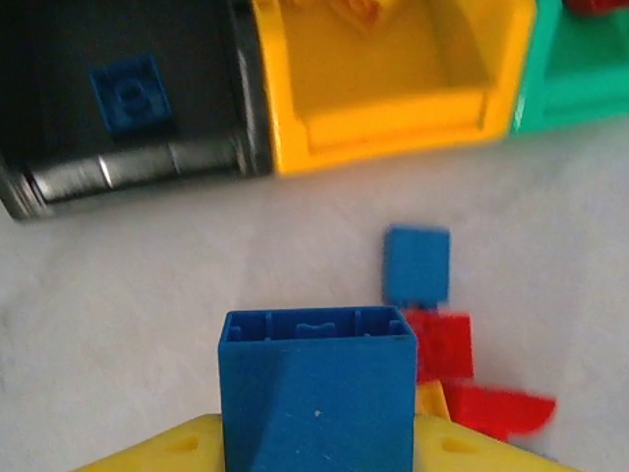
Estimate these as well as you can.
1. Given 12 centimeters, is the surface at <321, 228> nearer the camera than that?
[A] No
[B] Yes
[A]
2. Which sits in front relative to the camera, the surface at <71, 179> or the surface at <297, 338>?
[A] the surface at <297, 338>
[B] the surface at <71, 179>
[A]
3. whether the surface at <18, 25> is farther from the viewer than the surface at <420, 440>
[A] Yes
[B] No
[A]
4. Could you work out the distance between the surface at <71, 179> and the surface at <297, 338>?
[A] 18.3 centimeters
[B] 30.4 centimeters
[A]
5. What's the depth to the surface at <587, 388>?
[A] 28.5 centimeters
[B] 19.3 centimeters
[A]
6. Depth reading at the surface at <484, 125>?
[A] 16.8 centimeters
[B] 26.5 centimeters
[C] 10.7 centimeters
[B]
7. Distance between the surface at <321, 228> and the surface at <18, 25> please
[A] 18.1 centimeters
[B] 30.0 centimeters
[A]
